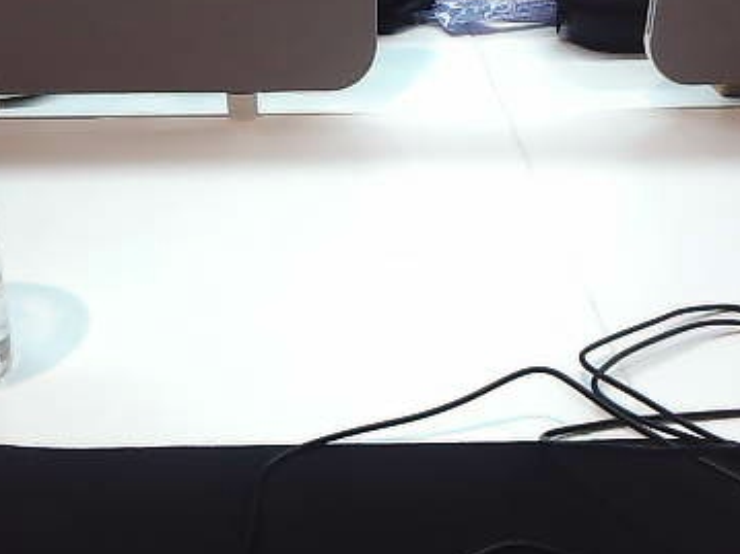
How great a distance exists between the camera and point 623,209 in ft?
1.795

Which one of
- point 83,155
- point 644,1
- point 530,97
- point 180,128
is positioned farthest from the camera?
point 644,1

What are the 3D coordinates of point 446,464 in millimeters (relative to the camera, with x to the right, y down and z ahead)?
(28, 68, 336)

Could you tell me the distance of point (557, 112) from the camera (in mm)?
699

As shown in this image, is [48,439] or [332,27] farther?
[332,27]

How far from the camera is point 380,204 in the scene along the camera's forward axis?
0.556 metres

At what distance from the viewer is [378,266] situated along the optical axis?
1.604 ft

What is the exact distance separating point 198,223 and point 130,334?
123 mm

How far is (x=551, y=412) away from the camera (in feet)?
1.221

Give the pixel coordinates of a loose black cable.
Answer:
(724, 421)

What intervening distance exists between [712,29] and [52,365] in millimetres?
489

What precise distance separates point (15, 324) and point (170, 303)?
7.2 centimetres

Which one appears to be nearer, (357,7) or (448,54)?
(357,7)

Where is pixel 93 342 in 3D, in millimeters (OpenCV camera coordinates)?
(-126, 30, 427)

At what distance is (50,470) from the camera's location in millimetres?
336

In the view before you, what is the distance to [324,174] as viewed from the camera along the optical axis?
1.970ft

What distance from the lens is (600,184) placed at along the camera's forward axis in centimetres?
57.9

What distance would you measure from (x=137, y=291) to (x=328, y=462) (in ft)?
0.577
